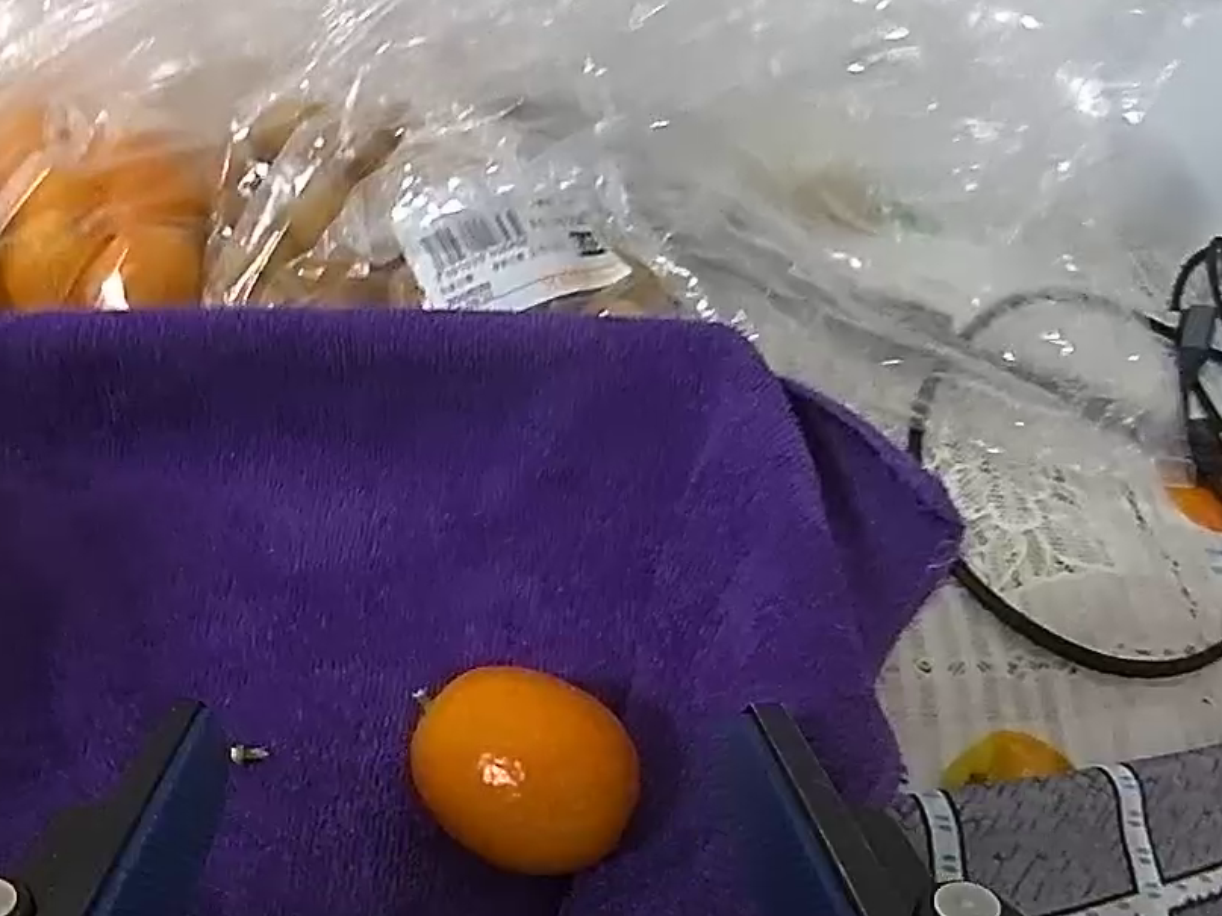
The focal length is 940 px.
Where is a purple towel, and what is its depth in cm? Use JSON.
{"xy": [155, 509], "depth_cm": 19.5}
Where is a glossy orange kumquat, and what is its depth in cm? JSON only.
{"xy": [526, 769], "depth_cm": 13.1}
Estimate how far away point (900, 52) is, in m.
0.213
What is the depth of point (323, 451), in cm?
19.7
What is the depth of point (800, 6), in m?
0.209
